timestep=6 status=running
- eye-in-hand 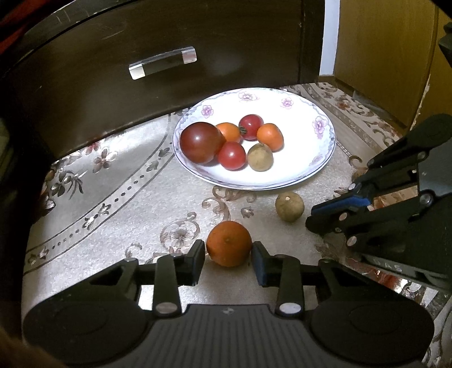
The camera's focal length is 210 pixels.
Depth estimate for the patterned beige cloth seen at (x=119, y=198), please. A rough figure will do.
~0.22 m
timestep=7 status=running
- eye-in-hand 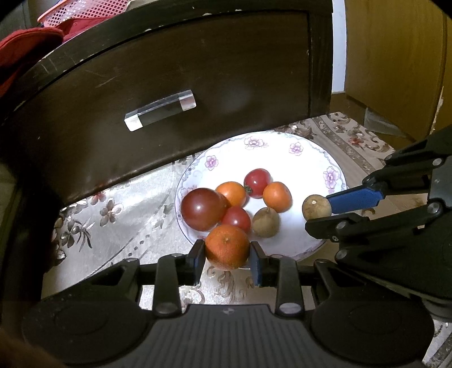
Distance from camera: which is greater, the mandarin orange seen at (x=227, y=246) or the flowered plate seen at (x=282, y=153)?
the flowered plate
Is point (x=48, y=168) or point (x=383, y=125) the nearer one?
point (x=48, y=168)
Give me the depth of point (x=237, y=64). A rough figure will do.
~0.23 m
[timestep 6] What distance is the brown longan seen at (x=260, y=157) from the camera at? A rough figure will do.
~0.20 m
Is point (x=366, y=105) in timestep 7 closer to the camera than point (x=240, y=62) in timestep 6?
no
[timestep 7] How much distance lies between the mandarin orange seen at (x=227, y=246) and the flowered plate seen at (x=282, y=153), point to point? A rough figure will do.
~0.16 m
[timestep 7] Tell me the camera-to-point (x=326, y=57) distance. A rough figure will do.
~0.24 m
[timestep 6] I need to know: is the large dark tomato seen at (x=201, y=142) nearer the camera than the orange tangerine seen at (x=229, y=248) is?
no
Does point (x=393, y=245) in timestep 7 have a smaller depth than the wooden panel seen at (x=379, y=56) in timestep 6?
yes
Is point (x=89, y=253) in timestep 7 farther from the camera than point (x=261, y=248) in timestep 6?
yes
